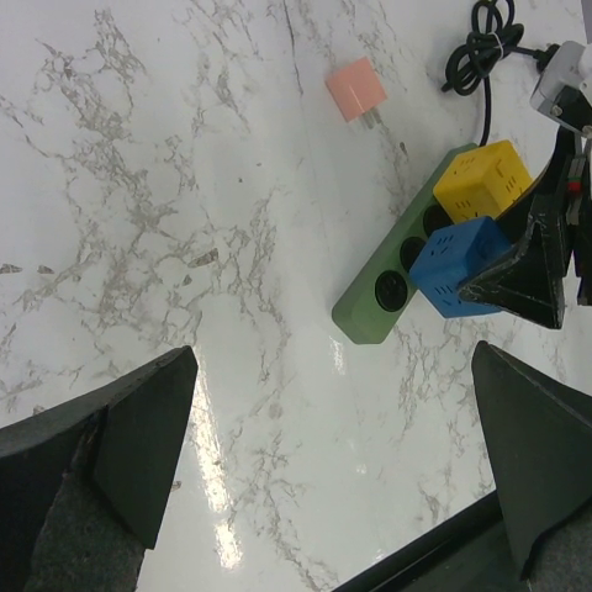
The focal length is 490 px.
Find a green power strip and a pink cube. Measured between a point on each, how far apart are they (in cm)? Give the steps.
Green power strip: pixel (368, 311), depth ~ 41.6 cm
Pink cube: pixel (357, 89), depth ~ 42.6 cm
Gap in the image plane ~ 19.6 cm
Depth gap = 42.6 - 41.6 = 1.0 cm
Straight-line distance = sqrt(gap in the image plane**2 + depth gap**2) = sqrt(19.6**2 + 1.0**2) = 19.6 cm
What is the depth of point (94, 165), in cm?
32.9
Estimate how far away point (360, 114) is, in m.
0.43
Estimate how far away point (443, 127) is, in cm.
52.3
